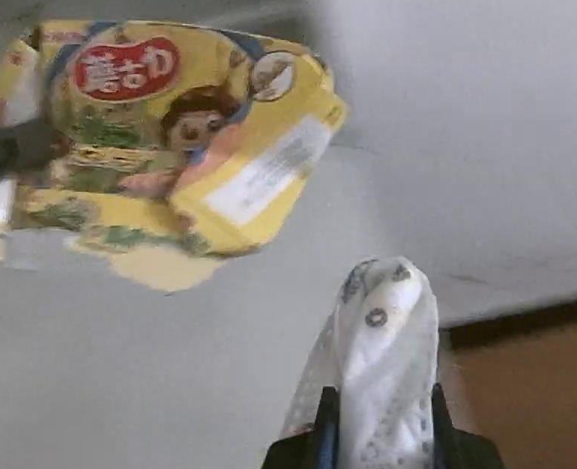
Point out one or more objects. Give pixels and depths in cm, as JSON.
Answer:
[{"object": "white wrapper", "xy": [384, 354], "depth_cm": 10.9}]

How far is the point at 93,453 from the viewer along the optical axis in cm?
26.7

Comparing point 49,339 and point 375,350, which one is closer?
point 375,350

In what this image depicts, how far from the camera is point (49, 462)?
0.27m

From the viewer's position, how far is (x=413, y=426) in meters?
0.10

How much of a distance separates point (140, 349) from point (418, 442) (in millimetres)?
256

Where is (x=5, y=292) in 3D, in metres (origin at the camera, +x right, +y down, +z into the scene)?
(-0.290, 0.045, 0.400)

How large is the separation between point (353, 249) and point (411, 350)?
0.22m

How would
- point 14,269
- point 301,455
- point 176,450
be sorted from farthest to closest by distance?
1. point 14,269
2. point 176,450
3. point 301,455

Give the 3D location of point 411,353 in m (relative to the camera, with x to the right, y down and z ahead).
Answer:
(0.030, 0.030, 0.109)

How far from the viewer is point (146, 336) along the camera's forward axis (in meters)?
0.31

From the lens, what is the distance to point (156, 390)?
28.3 cm

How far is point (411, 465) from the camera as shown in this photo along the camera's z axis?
0.290ft

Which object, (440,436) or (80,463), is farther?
(80,463)

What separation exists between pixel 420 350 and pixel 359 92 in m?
0.57

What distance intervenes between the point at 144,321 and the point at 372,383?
0.25m

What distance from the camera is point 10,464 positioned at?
279 mm

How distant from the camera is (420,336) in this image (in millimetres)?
112
